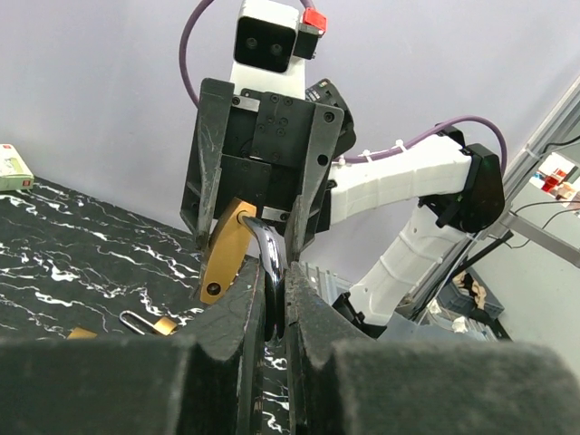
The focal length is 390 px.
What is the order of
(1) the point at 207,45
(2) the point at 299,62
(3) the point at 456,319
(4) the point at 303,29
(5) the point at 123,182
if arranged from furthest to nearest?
(3) the point at 456,319 → (5) the point at 123,182 → (1) the point at 207,45 → (2) the point at 299,62 → (4) the point at 303,29

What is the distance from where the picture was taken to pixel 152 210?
0.836 m

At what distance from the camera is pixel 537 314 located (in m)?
2.627

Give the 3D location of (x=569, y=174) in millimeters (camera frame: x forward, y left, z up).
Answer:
(3001, -2123, 327)

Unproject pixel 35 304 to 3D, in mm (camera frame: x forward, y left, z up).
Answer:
(538, 359, -122)

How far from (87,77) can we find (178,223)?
13.05 inches

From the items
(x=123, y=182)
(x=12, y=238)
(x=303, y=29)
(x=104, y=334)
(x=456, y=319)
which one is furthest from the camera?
(x=456, y=319)

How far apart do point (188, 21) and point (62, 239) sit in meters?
0.425

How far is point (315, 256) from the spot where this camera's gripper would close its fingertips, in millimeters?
792

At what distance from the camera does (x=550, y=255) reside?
2738 millimetres

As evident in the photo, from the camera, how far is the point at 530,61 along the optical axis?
723 mm

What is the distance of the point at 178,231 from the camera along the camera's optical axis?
82.9 centimetres

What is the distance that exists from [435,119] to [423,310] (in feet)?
1.558

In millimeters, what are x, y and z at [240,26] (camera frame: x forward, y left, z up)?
(266, 34, 130)

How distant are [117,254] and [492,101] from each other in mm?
756

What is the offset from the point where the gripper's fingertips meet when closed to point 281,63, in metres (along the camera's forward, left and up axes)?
(0.140, 0.001, 0.132)

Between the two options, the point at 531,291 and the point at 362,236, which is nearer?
the point at 362,236

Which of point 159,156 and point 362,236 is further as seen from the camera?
point 362,236

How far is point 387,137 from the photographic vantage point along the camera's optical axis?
78.5cm

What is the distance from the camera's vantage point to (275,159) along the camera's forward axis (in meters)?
0.291

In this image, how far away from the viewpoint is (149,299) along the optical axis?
0.639 metres

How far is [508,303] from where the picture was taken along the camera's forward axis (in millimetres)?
2869

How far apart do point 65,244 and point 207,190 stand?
0.538 meters

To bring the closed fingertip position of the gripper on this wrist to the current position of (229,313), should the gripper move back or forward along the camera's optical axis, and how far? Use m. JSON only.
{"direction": "back", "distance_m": 0.056}

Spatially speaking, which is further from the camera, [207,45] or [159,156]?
[159,156]

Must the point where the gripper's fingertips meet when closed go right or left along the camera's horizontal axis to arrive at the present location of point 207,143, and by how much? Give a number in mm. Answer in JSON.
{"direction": "left", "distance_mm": 49}

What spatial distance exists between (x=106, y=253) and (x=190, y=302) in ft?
0.571
